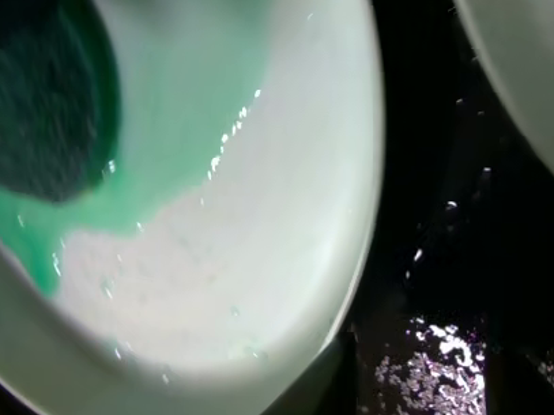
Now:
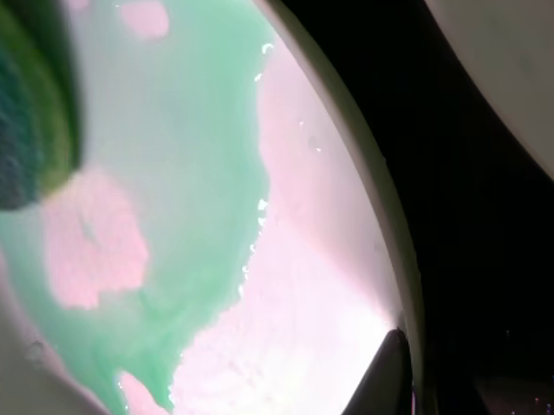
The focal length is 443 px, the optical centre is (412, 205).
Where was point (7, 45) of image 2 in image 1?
out of view
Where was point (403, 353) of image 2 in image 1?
on the gripper
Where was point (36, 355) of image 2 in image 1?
out of view
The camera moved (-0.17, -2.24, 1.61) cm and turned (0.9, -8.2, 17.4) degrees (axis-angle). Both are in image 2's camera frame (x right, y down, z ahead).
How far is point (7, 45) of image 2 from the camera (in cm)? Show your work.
In image 1: out of view, so can't triangulate
Depth by eye: about 12.2 cm
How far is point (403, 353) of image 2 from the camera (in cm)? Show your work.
In image 1: it moves with the camera, so can't triangulate
Depth by eye: about 8.1 cm
